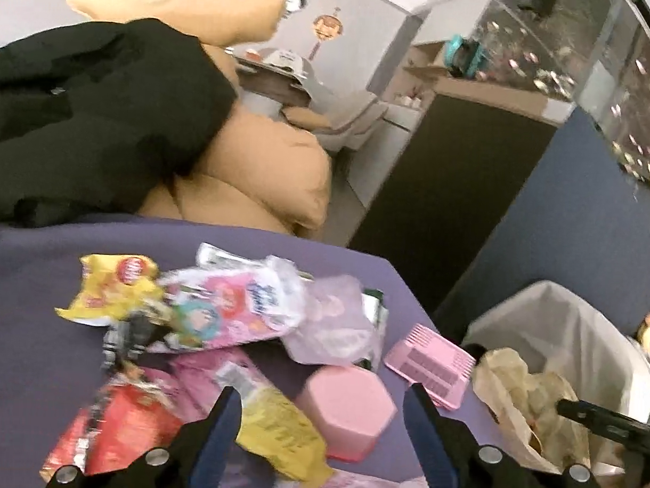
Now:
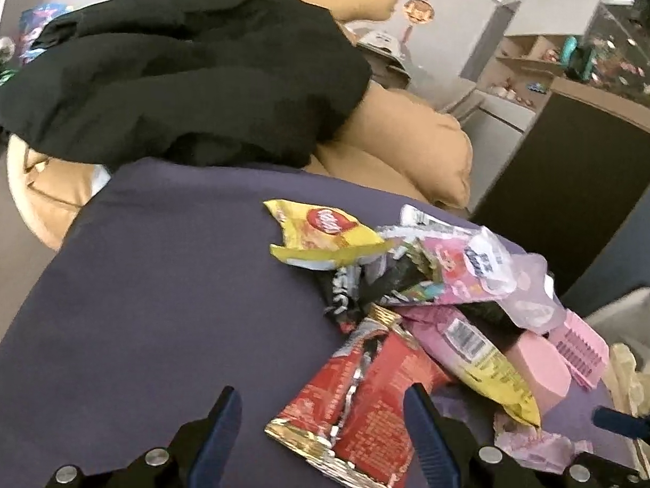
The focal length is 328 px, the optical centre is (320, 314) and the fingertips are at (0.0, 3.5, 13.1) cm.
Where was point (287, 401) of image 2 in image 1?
[46, 456]
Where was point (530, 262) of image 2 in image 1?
[339, 285]
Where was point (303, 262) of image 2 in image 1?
[85, 320]
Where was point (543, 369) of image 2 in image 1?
[343, 407]
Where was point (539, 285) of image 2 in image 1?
[353, 308]
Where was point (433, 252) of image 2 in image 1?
[213, 292]
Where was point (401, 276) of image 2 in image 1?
[148, 330]
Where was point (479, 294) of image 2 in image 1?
[261, 331]
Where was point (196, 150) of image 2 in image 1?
[36, 211]
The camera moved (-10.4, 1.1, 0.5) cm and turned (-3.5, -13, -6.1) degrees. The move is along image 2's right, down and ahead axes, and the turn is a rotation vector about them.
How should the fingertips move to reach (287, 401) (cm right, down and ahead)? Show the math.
Match in image 1: (46, 456)
Lens distortion: too large to triangulate
Depth ≈ 15.9 cm
Right of the camera ≈ -1.6 cm
Down from the camera ≈ 4.4 cm
Offset = (right, down, depth) − fingertips = (-1.6, 4.4, 15.9) − (0.0, 3.5, 13.1) = (-1.6, 0.9, 2.8) cm
Is that point where the fingertips would close? no
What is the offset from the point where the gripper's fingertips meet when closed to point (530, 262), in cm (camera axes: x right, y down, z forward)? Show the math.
Match in image 1: (339, 285)
Lens distortion: too large to triangulate
Depth ≈ 23.8 cm
Right of the camera ≈ 18.1 cm
Down from the camera ≈ -4.4 cm
Offset = (right, down, depth) − fingertips = (18.1, -4.4, 23.8) − (0.0, 3.5, 13.1) = (18.1, -7.9, 10.7) cm
Is that point where the fingertips would close? no
